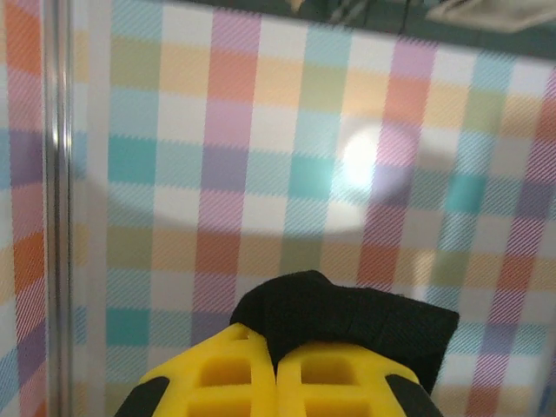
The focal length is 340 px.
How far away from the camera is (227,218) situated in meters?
0.688

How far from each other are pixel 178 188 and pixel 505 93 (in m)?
0.699

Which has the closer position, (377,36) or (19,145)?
(19,145)

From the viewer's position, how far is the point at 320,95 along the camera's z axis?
661 mm

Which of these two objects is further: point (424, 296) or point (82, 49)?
point (424, 296)

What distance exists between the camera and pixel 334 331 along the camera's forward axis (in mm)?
72

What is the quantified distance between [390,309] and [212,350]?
39 mm

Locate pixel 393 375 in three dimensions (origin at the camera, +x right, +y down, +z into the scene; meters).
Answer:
(0.022, 0.031, 0.062)

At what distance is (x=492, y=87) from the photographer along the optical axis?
2.289 feet

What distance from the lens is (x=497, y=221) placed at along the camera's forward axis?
0.764m

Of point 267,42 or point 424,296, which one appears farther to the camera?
point 424,296

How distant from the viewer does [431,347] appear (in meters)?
0.075

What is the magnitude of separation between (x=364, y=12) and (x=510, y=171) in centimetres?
46.6

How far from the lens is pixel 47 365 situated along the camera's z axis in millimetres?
663

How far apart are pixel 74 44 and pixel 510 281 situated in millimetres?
1042

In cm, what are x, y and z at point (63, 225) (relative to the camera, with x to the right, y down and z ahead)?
(-38.9, 2.9, 63.0)

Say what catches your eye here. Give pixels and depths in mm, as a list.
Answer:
- cloth (347, 317): 73 mm

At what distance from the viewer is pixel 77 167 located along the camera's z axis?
63.3 cm
